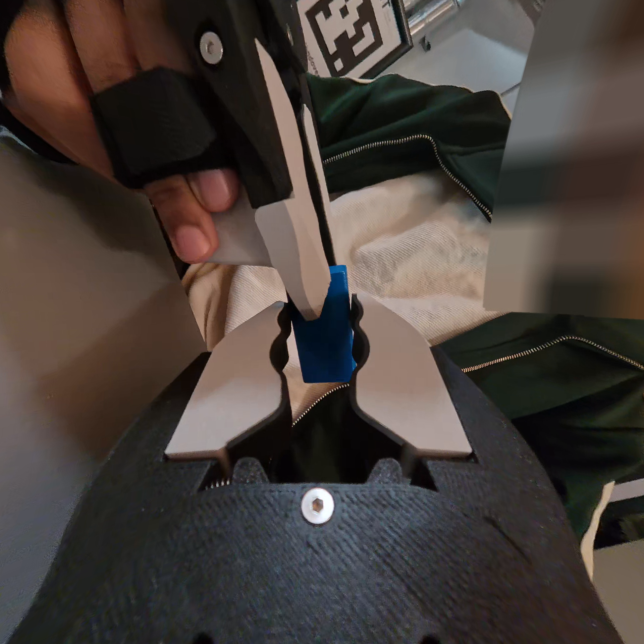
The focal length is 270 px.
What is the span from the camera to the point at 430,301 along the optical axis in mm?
266

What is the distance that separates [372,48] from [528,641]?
102.1 cm

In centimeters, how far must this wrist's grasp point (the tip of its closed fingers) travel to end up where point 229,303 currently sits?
13.4

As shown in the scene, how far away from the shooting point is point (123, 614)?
0.126ft

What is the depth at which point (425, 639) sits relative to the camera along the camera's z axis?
37 millimetres

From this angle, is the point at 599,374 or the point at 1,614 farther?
the point at 599,374

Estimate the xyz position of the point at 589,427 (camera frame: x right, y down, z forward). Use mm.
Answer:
(243, 96, 245)

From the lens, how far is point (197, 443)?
6.5 centimetres

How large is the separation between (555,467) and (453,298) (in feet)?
0.577

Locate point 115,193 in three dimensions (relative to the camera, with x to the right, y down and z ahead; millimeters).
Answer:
(-123, -76, 161)

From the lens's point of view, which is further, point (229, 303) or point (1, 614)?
point (229, 303)

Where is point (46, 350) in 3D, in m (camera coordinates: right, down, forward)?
(-0.095, 0.010, 0.094)

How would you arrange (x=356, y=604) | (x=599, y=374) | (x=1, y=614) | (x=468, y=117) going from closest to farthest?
(x=356, y=604)
(x=1, y=614)
(x=599, y=374)
(x=468, y=117)

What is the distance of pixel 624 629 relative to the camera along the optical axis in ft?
7.738

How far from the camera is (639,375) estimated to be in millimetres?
247

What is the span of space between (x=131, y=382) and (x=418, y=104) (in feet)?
1.213

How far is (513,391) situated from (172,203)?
297 mm

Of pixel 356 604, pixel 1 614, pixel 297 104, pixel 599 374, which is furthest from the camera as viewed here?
pixel 599 374

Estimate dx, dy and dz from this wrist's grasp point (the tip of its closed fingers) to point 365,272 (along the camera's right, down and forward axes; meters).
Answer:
(0.046, -0.042, 0.133)

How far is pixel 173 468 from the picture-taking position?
6.0 centimetres

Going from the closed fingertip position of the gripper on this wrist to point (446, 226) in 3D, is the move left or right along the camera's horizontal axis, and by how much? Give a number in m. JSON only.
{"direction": "right", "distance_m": 0.127}

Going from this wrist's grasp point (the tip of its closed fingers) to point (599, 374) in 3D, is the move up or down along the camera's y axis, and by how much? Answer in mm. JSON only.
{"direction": "down", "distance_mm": 58}

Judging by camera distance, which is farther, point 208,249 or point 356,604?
point 208,249

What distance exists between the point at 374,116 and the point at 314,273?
292 millimetres

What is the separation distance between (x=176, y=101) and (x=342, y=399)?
0.762ft

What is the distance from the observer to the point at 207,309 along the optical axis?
260mm

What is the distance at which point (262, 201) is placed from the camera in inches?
3.37
